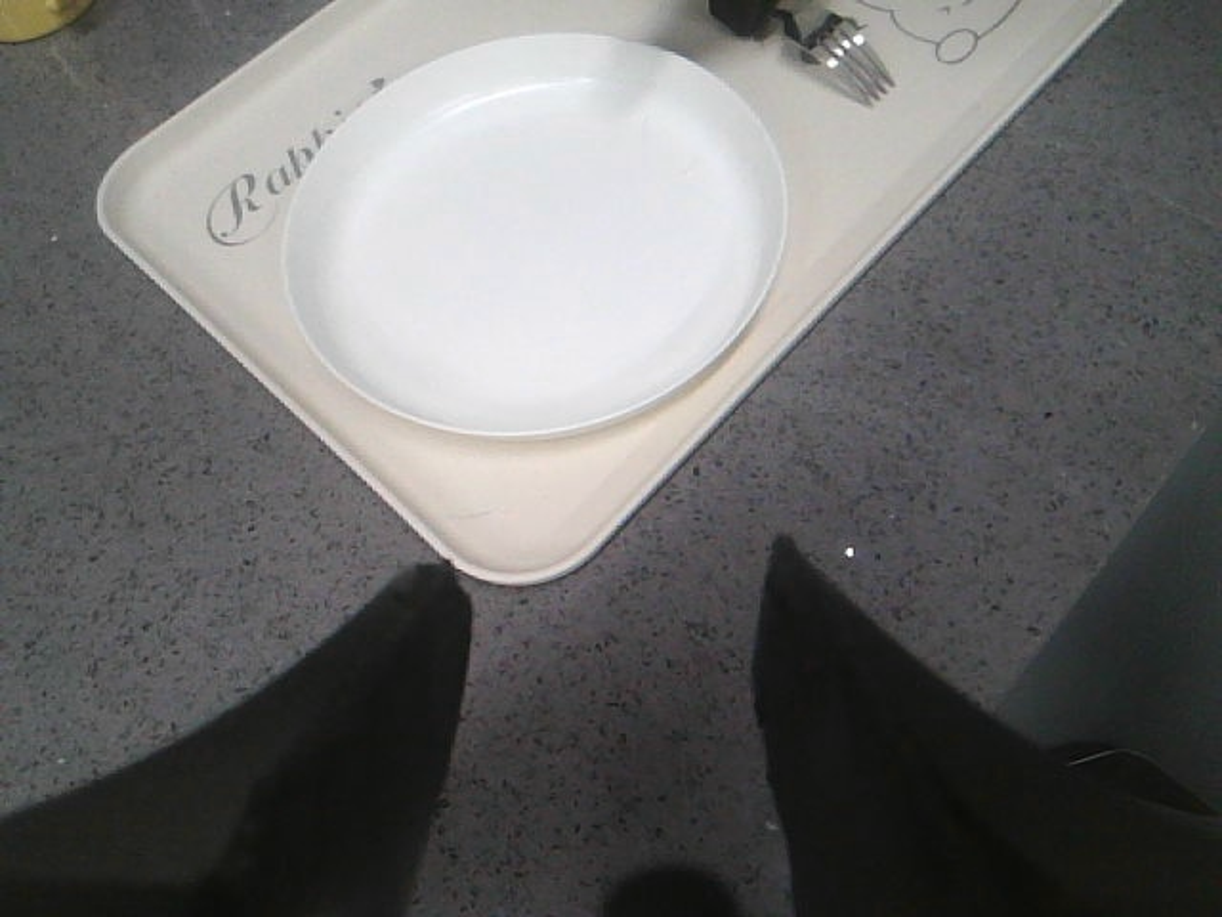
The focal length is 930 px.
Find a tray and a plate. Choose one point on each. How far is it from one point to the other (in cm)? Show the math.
Tray: at (193, 201), depth ≈ 38.6 cm
Plate: at (537, 234), depth ≈ 35.8 cm
Gap across the image ≈ 14.4 cm
Depth gap = 38.6 - 35.8 = 2.8 cm
Total distance = √(gap across the image² + depth gap²) = √(14.4² + 2.8²) = 14.7 cm
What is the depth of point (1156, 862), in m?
0.062
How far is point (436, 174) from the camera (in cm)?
37.8
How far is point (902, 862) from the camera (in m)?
0.078
